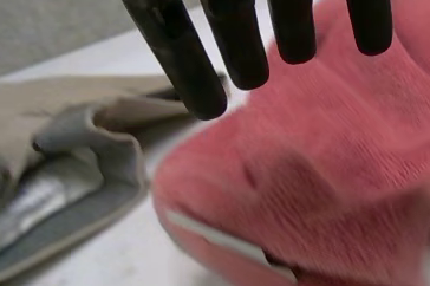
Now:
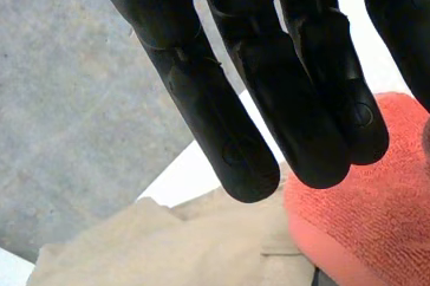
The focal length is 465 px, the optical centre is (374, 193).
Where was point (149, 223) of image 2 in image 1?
out of view
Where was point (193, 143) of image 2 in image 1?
[60, 57]
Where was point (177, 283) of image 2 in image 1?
out of view
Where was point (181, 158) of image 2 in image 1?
[40, 65]
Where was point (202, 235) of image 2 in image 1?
out of view
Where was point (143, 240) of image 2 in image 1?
out of view
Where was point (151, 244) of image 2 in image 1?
out of view
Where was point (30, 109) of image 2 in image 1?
out of view
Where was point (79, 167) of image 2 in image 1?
out of view
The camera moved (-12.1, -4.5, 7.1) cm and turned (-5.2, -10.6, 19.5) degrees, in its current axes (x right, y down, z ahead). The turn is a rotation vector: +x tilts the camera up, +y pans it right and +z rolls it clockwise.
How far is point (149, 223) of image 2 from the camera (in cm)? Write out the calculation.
Match in image 1: out of view, so can't triangulate
Depth by eye ≈ 37.3 cm
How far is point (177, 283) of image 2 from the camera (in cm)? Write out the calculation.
Match in image 1: out of view, so can't triangulate
Depth by eye ≈ 29.4 cm
